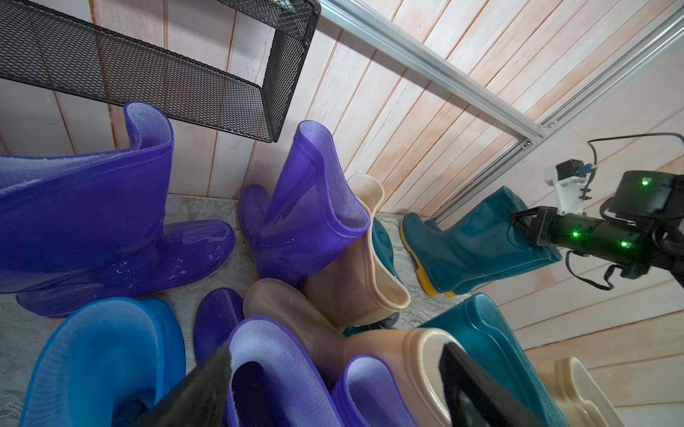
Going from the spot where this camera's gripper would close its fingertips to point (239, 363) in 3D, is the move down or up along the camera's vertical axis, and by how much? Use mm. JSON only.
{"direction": "down", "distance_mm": 29}

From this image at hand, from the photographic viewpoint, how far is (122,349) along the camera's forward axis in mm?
143

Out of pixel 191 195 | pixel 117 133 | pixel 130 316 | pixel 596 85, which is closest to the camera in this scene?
pixel 130 316

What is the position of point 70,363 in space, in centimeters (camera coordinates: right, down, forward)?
(-12.5, 6.4, 11.2)

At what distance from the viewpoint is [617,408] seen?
0.541m

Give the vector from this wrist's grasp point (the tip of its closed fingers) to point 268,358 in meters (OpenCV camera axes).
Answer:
(-0.042, 0.030, 0.053)

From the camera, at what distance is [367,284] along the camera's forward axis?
236 mm

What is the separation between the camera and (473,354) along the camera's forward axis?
28.4 cm

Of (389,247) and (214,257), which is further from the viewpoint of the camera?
(389,247)

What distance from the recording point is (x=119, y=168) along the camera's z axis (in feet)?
0.564

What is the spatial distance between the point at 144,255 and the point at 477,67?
61.4cm

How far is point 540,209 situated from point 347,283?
1.269 feet

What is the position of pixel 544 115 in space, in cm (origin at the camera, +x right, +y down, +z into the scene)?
(53.9, -24.8, 61.5)

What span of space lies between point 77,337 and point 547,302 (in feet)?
2.908

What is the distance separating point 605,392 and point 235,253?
882mm

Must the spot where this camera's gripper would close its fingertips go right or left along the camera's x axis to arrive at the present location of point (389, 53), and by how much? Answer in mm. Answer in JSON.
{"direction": "right", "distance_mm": 82}

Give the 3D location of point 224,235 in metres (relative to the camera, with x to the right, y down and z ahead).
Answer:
(-0.190, 0.028, 0.411)

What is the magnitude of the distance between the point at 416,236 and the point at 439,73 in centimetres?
38.3

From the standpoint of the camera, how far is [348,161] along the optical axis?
1.801 feet

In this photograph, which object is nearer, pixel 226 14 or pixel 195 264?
pixel 226 14

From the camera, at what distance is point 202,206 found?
1.532ft

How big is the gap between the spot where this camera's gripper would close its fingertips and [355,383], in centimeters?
13.5

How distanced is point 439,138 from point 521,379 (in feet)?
1.565

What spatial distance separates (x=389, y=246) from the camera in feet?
1.777

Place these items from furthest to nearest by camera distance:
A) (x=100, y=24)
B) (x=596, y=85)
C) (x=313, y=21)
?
(x=596, y=85) → (x=100, y=24) → (x=313, y=21)

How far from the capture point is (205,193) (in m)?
0.495
